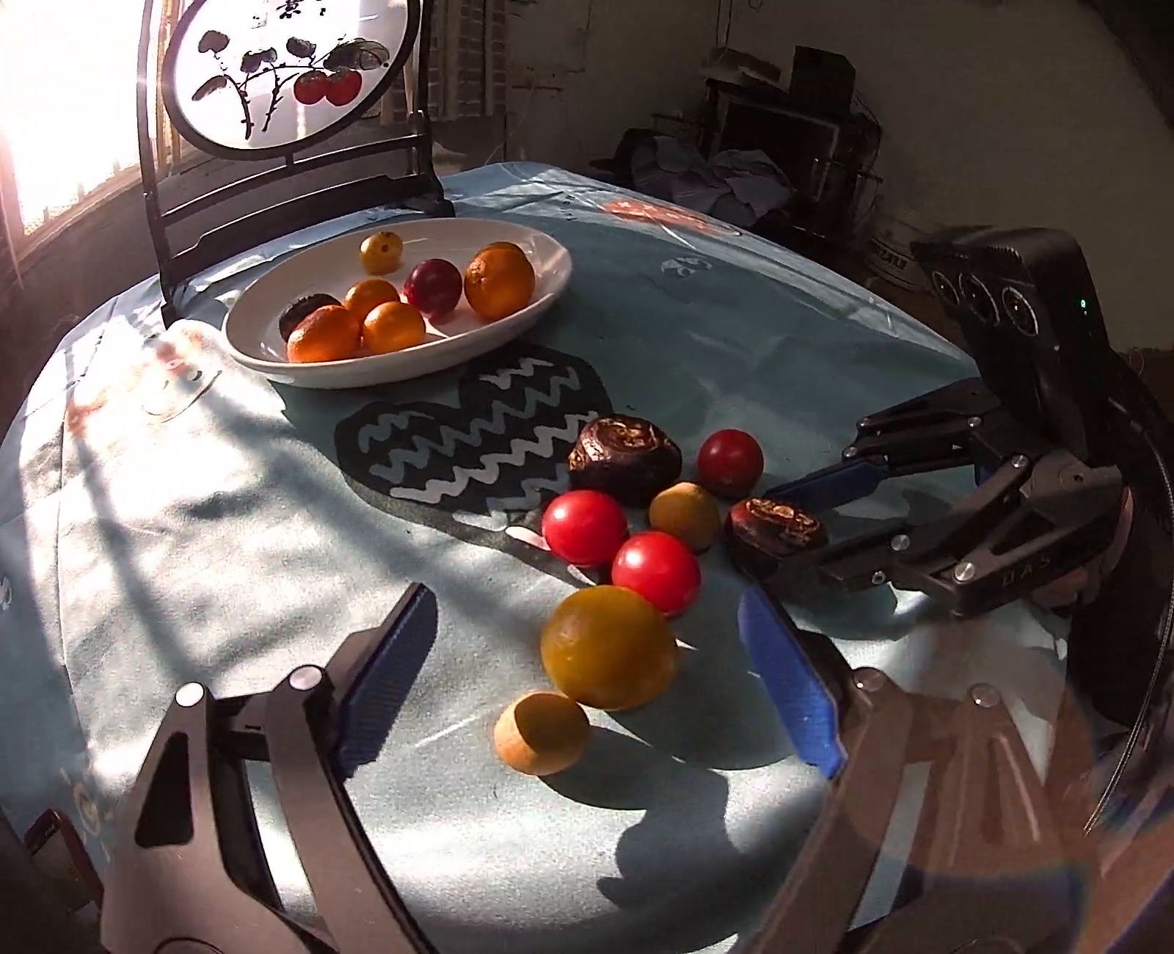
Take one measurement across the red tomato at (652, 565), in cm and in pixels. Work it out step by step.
Actual span ≈ 3.1 cm
Endpoints: (620, 546), (698, 593)
Apparent span = √((698 - 620)² + (593 - 546)²) = 91 px
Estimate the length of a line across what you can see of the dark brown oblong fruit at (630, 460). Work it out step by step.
Actual span ≈ 4.6 cm
Endpoints: (576, 441), (678, 478)
Apparent span = √((678 - 576)² + (478 - 441)²) = 109 px
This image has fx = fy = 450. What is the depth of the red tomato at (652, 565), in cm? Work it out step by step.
Depth = focal length × actual span / apparent span = 450 × 3.1 / 91 = 15.3 cm
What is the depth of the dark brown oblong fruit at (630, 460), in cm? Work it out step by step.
Depth = focal length × actual span / apparent span = 450 × 4.6 / 109 = 19.0 cm
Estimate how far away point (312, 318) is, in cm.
20.3
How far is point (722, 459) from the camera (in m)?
0.189
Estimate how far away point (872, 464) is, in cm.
16.7
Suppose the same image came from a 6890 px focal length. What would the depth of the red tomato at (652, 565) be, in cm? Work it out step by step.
Depth = focal length × actual span / apparent span = 6890 × 3.1 / 91 = 234.7 cm
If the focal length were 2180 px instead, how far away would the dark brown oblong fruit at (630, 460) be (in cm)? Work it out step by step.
Depth = focal length × actual span / apparent span = 2180 × 4.6 / 109 = 92.0 cm
